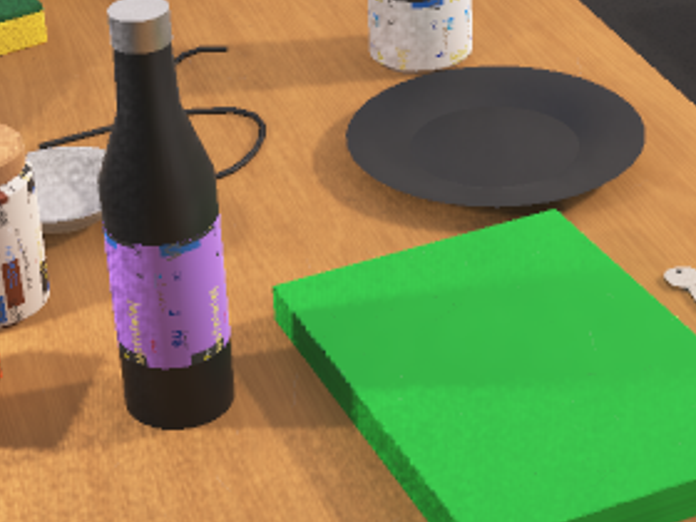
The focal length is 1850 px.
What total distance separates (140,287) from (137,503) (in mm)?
109

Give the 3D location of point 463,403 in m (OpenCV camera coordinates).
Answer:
(0.058, 0.072, 0.951)

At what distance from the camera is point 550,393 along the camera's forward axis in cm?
95.5

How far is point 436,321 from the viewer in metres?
1.014

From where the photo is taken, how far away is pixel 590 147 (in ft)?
3.959

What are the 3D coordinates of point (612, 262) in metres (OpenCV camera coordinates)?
(0.149, 0.000, 1.058)

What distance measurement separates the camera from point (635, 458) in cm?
90.9

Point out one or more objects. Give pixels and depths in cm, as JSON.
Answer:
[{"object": "box", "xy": [535, 393], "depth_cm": 95.6}]

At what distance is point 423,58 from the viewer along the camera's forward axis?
131.2cm

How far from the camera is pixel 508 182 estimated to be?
1179 mm

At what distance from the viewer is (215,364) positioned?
3.185 ft

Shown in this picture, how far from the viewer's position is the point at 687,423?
93.1cm
